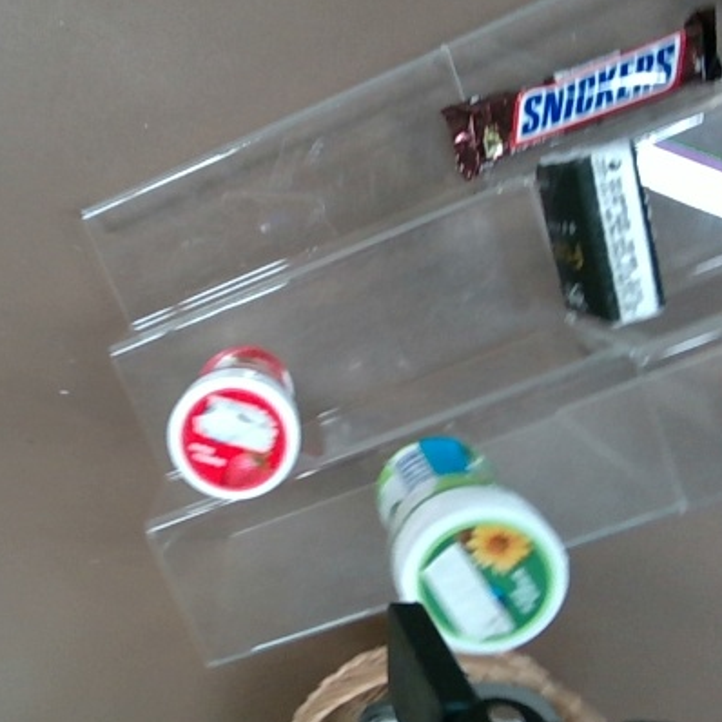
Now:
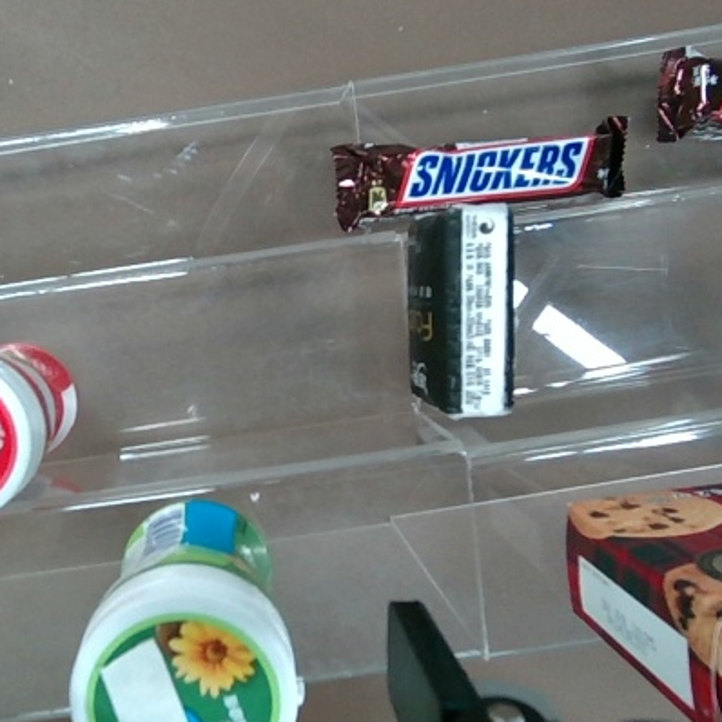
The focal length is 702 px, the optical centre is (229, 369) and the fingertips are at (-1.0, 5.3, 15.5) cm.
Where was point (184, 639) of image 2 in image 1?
[476, 539]
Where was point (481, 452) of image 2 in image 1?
[646, 349]
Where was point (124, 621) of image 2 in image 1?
[430, 536]
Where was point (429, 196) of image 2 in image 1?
[539, 131]
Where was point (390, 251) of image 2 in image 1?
[523, 194]
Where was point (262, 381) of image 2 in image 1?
[435, 329]
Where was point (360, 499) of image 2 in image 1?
[552, 409]
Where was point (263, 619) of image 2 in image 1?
[528, 513]
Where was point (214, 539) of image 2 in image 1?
[452, 465]
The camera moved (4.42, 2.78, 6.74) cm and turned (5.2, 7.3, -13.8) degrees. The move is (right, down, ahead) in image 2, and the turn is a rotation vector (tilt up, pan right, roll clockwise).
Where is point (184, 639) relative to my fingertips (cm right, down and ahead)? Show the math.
Same point in image 1: (476, 539)
Lens distortion: small
Without the rotation = (476, 539) rotated by (-5.2, -7.3, 13.8) degrees = (331, 645)
Disparity in x = 331 - 184 = 147 px
Pixels from centre = 331 - 229 = 102 px
Depth = (focal length * move right - pixels from centre * move ahead) / disparity = (702 * 4.42 - 102 * 6.74) / 147 = (3102.84 - 687.48) / 147 = 2415.36 / 147 = 16.4 cm
Right of the camera = (x - centre x) * depth / focal length = (184 - 229) * 16.4 / 702 = -1.1 cm
Down from the camera = (y - centre y) * depth / focal length = (639 - 369) * 16.4 / 702 = 6.3 cm
Offset = (right, down, depth) - fingertips = (-1.1, 6.3, 16.4) - (-1.0, 5.3, 15.5) = (-0.1, 1.0, 0.9) cm
Between the fingers? maybe
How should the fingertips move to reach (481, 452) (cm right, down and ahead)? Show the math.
Same point in image 1: (646, 349)
Lens distortion: small
Without the rotation = (646, 349) rotated by (-5.2, -7.3, 13.8) degrees = (522, 496)
Disparity in y = 496 - 452 = 44 px
Pixels from centre = 496 - 369 = 127 px
Depth = (focal length * move down - pixels from centre * move ahead) / disparity = (702 * 2.78 - 127 * 6.74) / 44 = (1951.56 - 855.98) / 44 = 1095.58 / 44 = 24.9 cm
Right of the camera = (x - centre x) * depth / focal length = (481 - 229) * 24.9 / 702 = 8.9 cm
Down from the camera = (y - centre y) * depth / focal length = (452 - 369) * 24.9 / 702 = 2.9 cm
Offset = (right, down, depth) - fingertips = (8.9, 2.9, 24.9) - (-1.0, 5.3, 15.5) = (9.9, -2.4, 9.4) cm
Between the fingers? no
